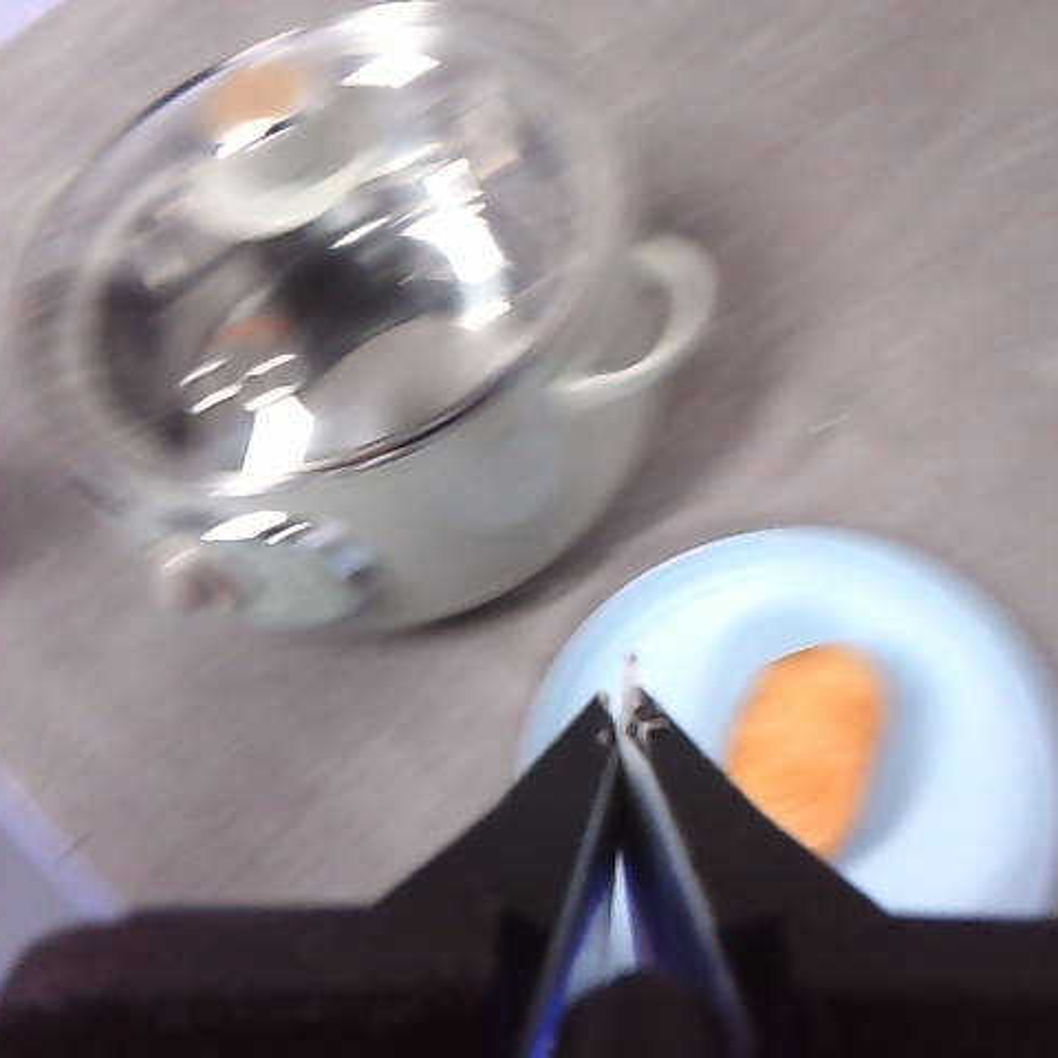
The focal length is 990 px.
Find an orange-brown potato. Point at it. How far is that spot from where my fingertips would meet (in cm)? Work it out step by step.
Where the fingertips would meet: pixel (622, 717), depth ≈ 13.4 cm
Orange-brown potato: pixel (814, 710), depth ≈ 34.9 cm
Forward = object depth − fingertip depth = 34.9 − 13.4 = 21.5 cm
Right of the fingertips ≈ 6.7 cm
Down from the fingertips ≈ 3.9 cm
Straight-line distance = √(forward² + right² + down²) = √(21.5² + 6.7² + 3.9²) = 22.9 cm
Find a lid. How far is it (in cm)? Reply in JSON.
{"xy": [338, 177], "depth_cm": 37.1}
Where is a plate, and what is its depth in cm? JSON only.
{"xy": [970, 825], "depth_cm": 37.5}
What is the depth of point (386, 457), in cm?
33.8
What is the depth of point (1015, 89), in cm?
56.5
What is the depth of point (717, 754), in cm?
40.2
